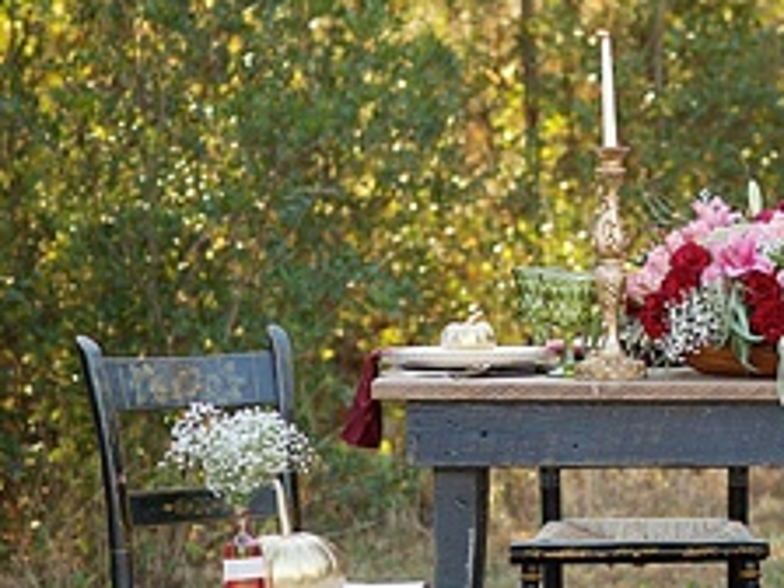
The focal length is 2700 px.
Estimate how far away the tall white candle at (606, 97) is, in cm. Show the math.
Edges: (606, 31), (610, 148)
Physical size ≈ 22.0 cm
Size in pixels = √((610 − 606)² + (148 − 31)²) = 117 px
Depth = focal length × physical size ÷ size in pixels = 2700 × 22.0 ÷ 117 = 507.7 cm
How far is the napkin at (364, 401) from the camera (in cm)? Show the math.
Edges: (369, 352), (369, 450)
Physical size ≈ 20.5 cm
Size in pixels = 450 − 352 = 98 px
Depth = focal length × physical size ÷ size in pixels = 2700 × 20.5 ÷ 98 = 564.8 cm
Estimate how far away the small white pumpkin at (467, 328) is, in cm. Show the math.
Edges: (440, 334), (495, 334)
Physical size ≈ 11.5 cm
Size in pixels = 495 − 440 = 55 px
Depth = focal length × physical size ÷ size in pixels = 2700 × 11.5 ÷ 55 = 564.5 cm
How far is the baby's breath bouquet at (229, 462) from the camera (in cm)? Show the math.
Edges: (164, 454), (313, 454)
Physical size ≈ 27.5 cm
Size in pixels = 313 − 164 = 149 px
Depth = focal length × physical size ÷ size in pixels = 2700 × 27.5 ÷ 149 = 498.3 cm
